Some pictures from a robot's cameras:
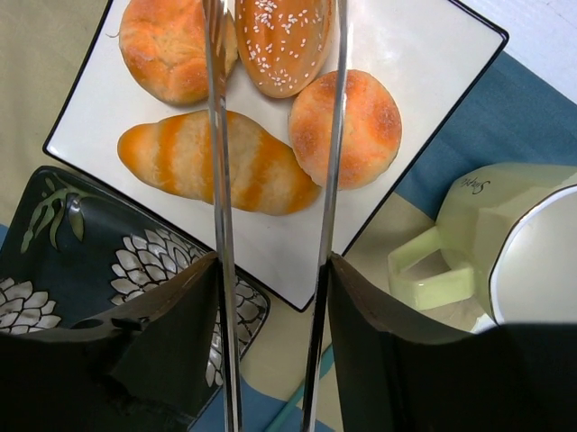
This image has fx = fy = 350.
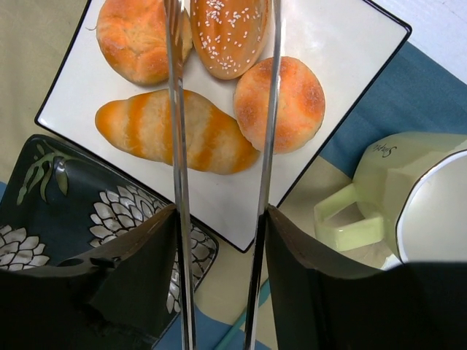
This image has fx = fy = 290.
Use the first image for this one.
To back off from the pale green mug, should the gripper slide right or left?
left
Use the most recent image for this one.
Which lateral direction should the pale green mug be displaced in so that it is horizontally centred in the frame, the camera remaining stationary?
left
